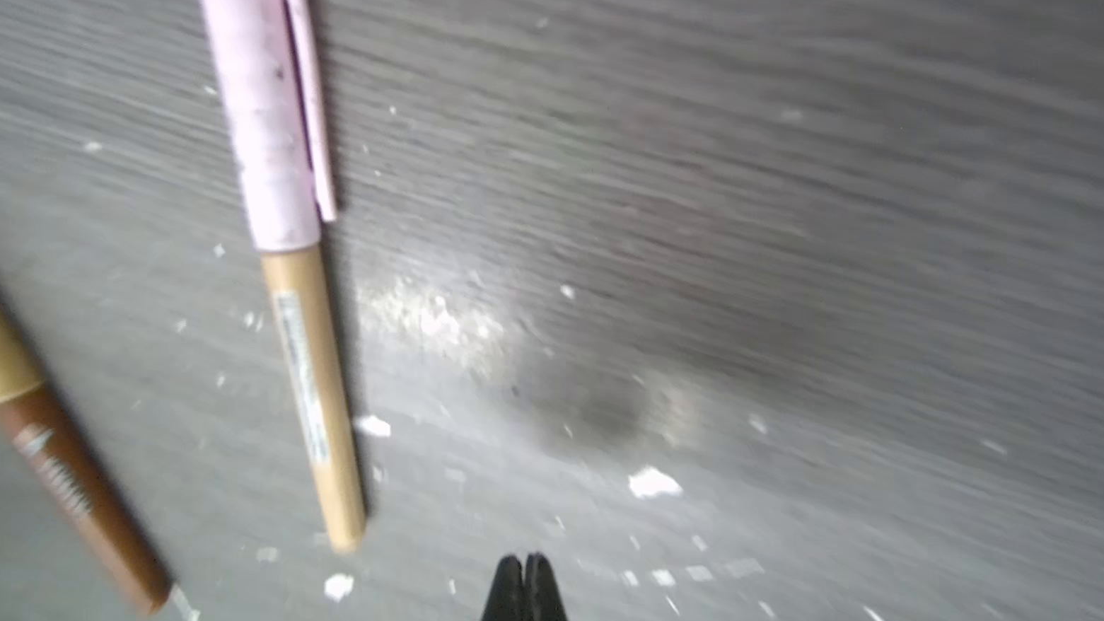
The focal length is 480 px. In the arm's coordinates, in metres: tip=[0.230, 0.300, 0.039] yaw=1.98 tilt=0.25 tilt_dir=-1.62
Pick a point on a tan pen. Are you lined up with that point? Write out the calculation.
Tan pen: pixel (99, 517)
Where the gripper would land: (560, 477)
Error right in the image: about -0.145 m
Error up in the image: about -0.031 m
Image right, in the arm's axes = (cos(yaw), sin(yaw)) = (cos(1.98), sin(1.98)) = (-0.398, 0.917)
Image up, in the arm's axes = (-sin(yaw), cos(yaw)) = (-0.917, -0.398)
Move = error right * image right + error up * image up = -0.145 * (-0.398, 0.917) + (-0.031) * (-0.917, -0.398) = (0.086, -0.121) m
New position = tip + move = (0.230, 0.300) + (0.086, -0.121) = (0.316, 0.179) m
Distance to move = sqrt(0.086^2 + (-0.121)^2) = 0.148 m
Lined up (within 0.02 m)? 0.148 >= 0.02, so no
